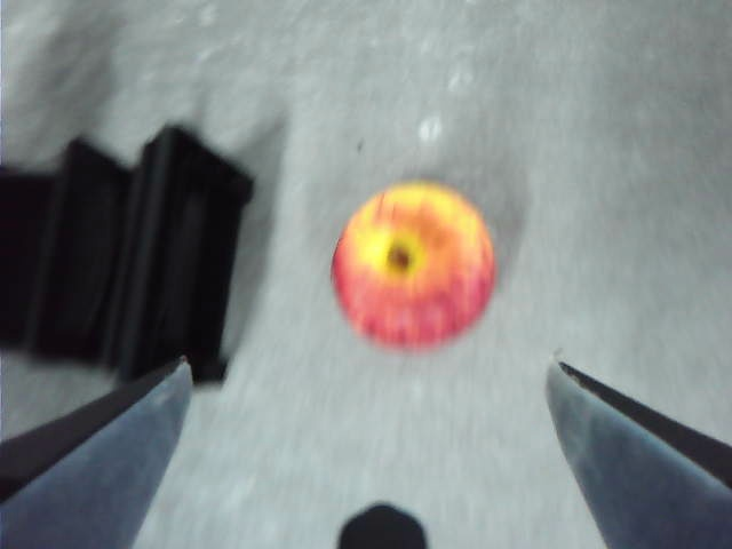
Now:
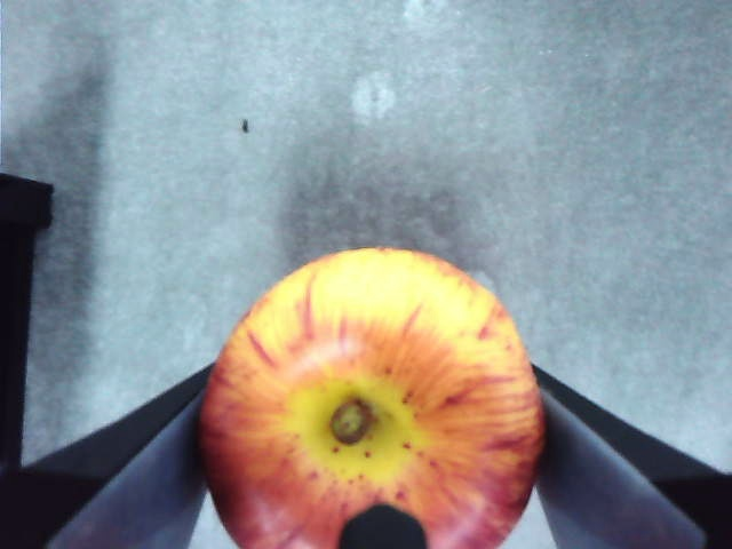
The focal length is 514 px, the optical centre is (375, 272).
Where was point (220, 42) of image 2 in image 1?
[348, 104]
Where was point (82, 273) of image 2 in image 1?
[267, 226]
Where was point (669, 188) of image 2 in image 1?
[596, 174]
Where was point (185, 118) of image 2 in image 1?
[328, 143]
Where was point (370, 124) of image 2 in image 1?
[428, 143]
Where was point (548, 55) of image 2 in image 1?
[527, 105]
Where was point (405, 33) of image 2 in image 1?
[448, 97]
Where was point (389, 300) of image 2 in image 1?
[433, 196]
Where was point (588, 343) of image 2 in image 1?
[551, 261]
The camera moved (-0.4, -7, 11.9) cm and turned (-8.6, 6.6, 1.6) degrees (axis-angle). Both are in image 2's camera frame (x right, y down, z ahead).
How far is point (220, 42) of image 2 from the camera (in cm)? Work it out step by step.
Match in image 1: (348, 104)
Lens distortion: small
Without the rotation = (348, 104) rotated by (8.6, -6.6, -1.6) degrees = (278, 12)
Parallax in x = 278 - 220 = 58 px
Pixels from centre = 278 - 375 = -97 px
Depth = (focal length * move right - pixels from centre * move ahead) / parallax = (514 * (-0.4) - (-97) * 11.9) / 58 = (-205.6 - (-1154.3)) / 58 = 948.7 / 58 = 16.4 cm
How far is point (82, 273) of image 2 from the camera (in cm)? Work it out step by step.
Match in image 1: (267, 226)
Lens distortion: small
Without the rotation = (267, 226) rotated by (8.6, -6.6, -1.6) degrees = (197, 148)
Parallax in y = 148 - 273 = -125 px
Pixels from centre = 148 - 272 = -124 px
Depth = (focal length * move down - pixels from centre * move ahead) / parallax = (514 * (-7) - (-124) * 11.9) / (-125) = (-3598 - (-1475.6)) / (-125) = -2122.4 / (-125) = 17.0 cm
